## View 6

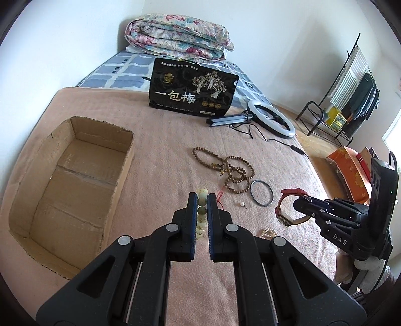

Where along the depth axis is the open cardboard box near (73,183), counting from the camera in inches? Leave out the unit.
8.1
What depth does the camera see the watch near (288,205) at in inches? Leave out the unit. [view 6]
13.2
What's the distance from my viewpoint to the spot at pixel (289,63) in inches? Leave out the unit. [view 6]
53.6
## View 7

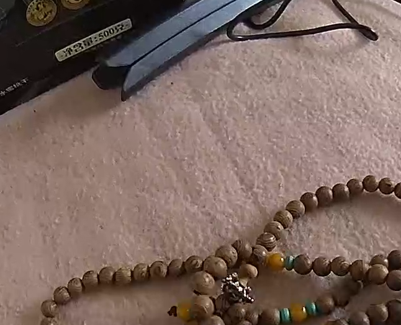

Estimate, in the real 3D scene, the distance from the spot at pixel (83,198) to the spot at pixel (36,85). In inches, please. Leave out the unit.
3.8
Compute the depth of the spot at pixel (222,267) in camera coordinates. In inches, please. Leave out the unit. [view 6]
8.2
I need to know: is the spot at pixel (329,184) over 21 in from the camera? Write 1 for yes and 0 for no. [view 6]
1
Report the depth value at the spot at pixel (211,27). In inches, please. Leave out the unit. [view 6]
28.8
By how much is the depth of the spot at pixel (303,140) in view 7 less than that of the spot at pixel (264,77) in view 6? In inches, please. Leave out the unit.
53.9
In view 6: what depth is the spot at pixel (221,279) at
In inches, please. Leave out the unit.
7.6
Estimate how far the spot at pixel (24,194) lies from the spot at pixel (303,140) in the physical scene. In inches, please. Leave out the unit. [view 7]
5.1
